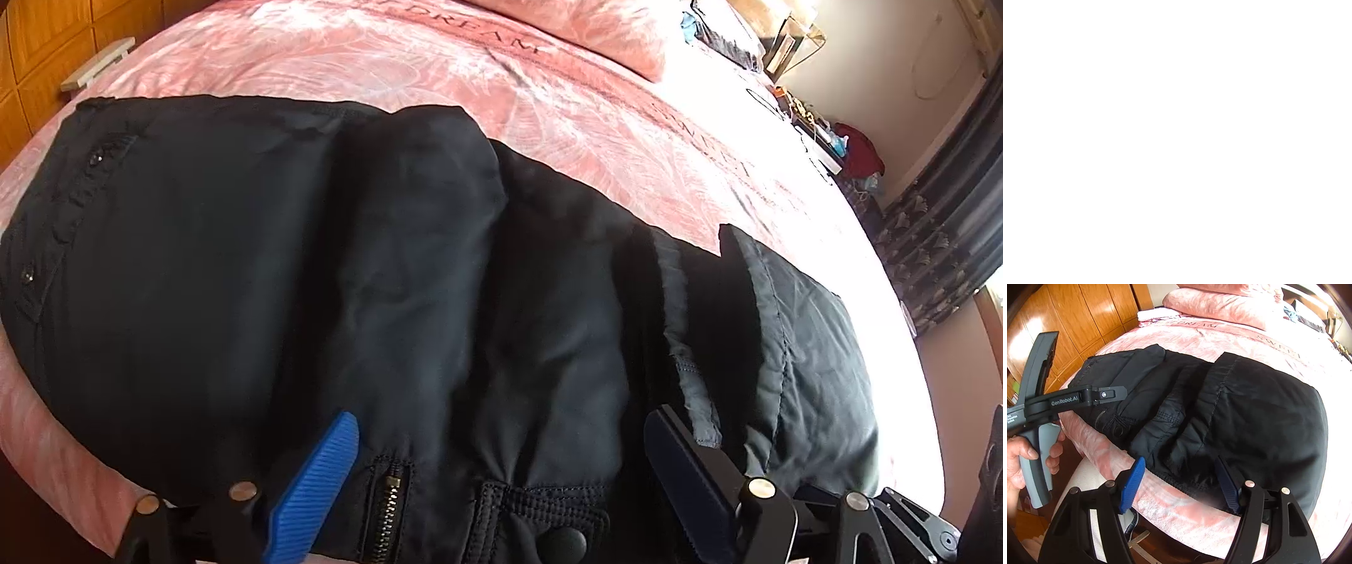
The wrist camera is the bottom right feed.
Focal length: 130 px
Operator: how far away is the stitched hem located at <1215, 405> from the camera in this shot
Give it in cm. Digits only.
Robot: 14.6
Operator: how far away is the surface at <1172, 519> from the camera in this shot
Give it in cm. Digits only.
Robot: 13.6
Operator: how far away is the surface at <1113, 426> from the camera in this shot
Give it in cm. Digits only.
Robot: 19.1
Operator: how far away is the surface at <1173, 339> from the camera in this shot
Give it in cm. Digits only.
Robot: 39.2
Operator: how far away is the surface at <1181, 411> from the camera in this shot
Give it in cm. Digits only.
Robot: 16.6
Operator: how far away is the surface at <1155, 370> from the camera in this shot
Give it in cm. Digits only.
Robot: 24.1
